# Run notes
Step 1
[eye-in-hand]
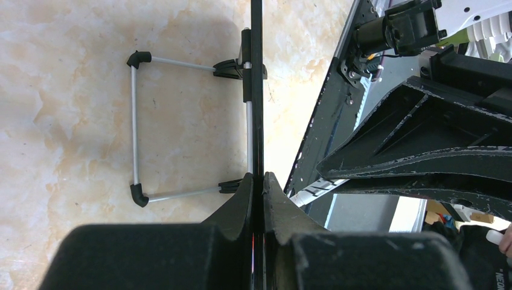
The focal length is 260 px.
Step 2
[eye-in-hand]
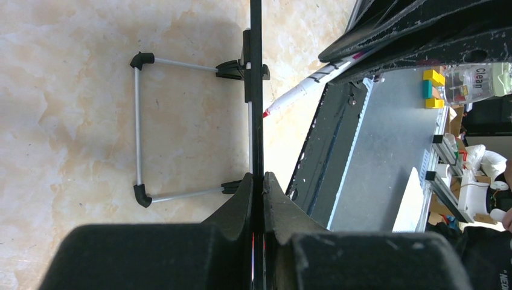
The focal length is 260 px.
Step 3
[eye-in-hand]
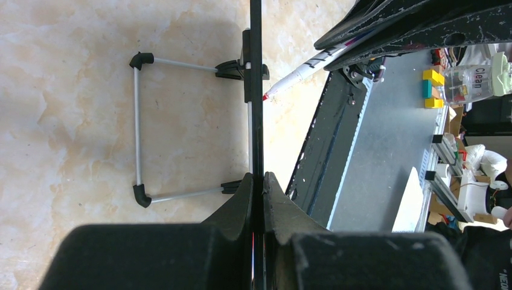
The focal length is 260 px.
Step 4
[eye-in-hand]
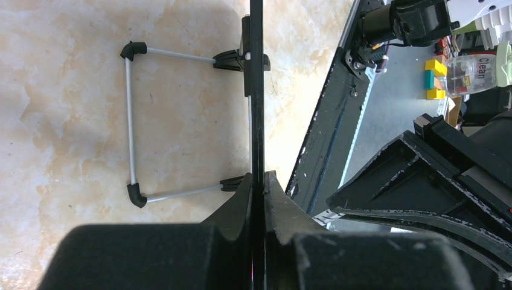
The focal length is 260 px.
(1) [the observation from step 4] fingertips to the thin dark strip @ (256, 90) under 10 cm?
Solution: Yes.
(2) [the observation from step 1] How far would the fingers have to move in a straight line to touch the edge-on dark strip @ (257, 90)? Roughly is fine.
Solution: ~5 cm.
